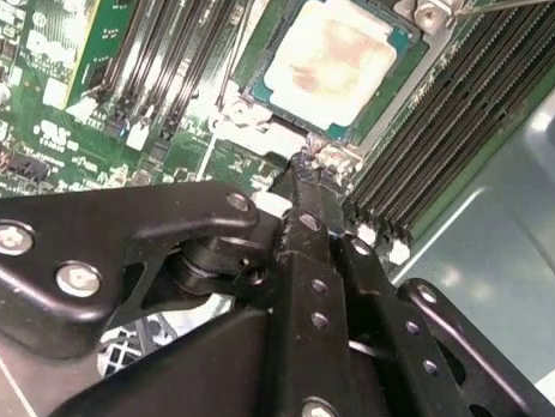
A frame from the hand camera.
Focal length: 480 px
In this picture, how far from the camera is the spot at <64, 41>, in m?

Maybe 0.193 m.

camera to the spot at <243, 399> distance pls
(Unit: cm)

Somewhere near 6.7 cm.

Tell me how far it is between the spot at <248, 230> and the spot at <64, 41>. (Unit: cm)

~13.4 cm

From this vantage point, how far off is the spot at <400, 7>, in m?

It's about 0.185 m away.

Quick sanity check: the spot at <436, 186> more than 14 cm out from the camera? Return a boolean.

true

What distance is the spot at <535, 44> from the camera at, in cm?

Somewhere near 19.2 cm.

